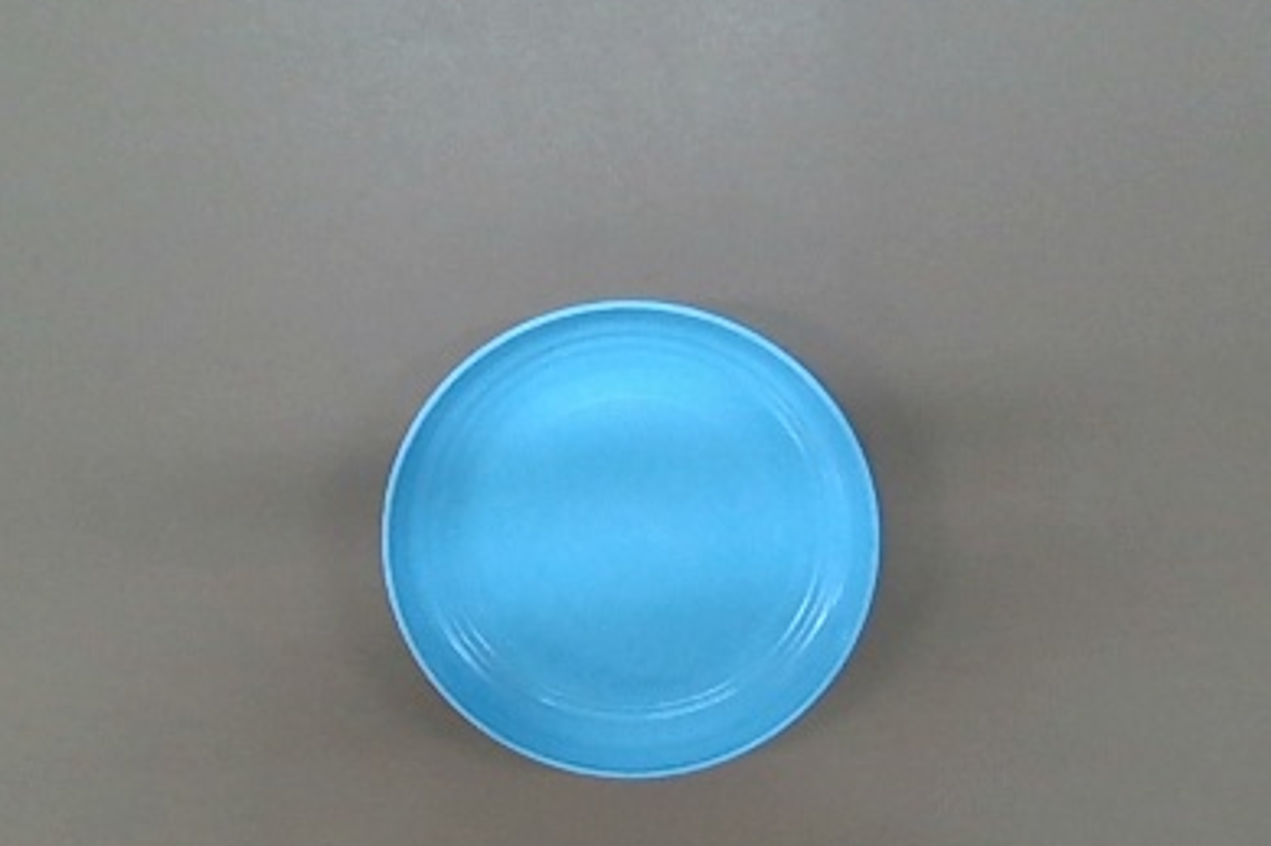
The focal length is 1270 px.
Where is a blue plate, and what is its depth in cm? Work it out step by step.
Pixel: (628, 504)
Edges: (383, 538), (877, 538)
Size in pixels = 877 − 383 = 494 px
Real size ≈ 19.6 cm
Depth = focal length × real size ÷ size in pixels = 1270 × 19.6 ÷ 494 = 50.4 cm
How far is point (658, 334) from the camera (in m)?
0.50
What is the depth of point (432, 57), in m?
0.48
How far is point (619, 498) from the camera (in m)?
0.52
